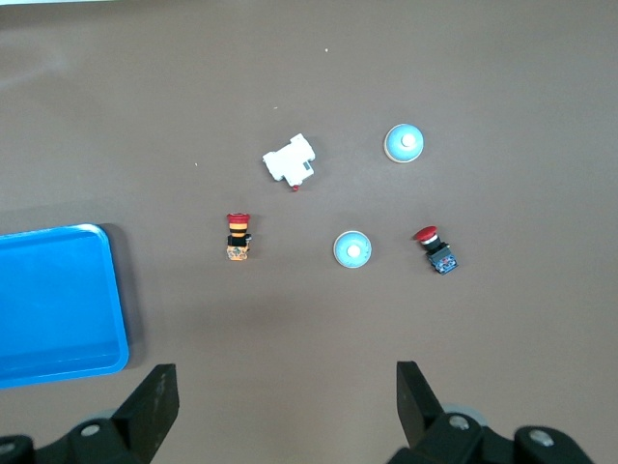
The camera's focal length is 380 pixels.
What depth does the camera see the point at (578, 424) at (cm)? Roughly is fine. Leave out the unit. 67
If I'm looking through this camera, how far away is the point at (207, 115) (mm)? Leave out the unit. 638
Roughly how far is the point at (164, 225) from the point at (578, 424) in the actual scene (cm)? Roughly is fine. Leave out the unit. 82
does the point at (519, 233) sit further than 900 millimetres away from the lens no
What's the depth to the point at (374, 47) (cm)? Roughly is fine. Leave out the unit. 62
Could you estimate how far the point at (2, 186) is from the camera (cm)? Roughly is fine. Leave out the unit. 65
